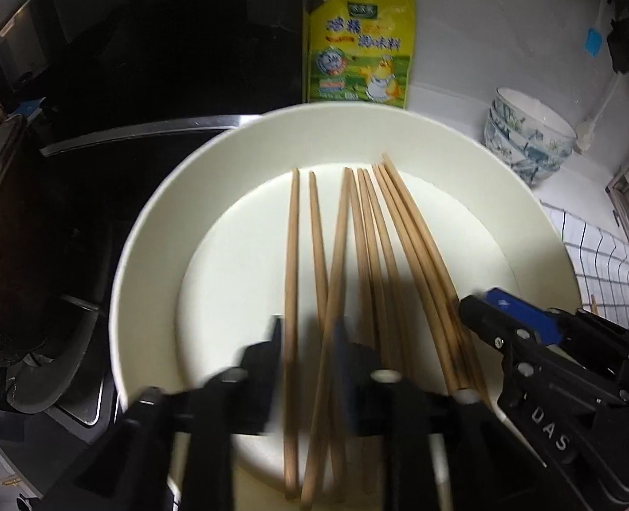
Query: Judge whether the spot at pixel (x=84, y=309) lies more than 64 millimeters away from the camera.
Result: Yep
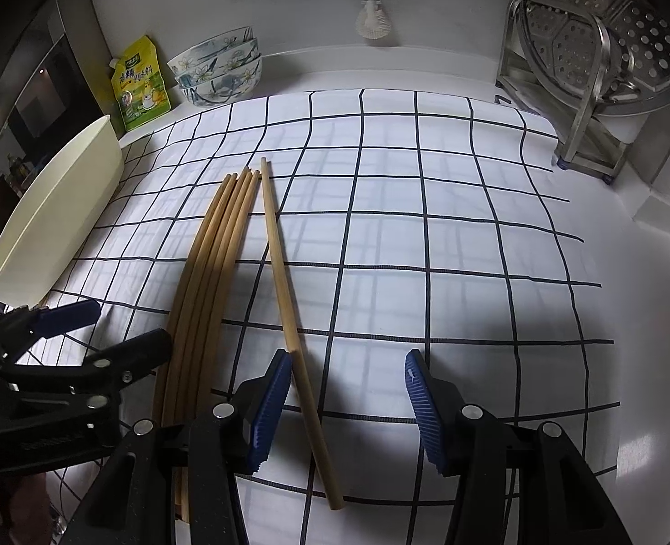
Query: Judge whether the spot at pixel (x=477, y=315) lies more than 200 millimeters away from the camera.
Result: Nope
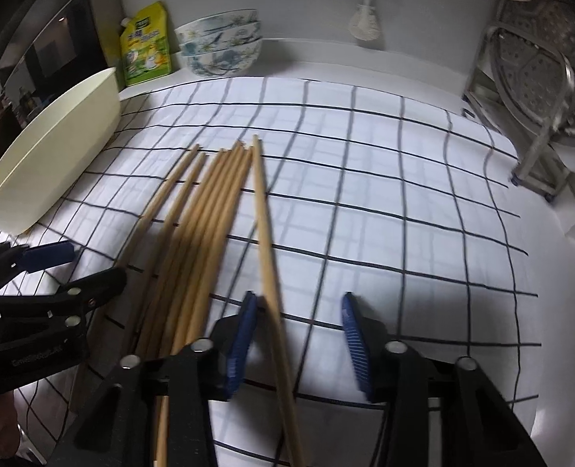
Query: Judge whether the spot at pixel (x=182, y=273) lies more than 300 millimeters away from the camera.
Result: Nope
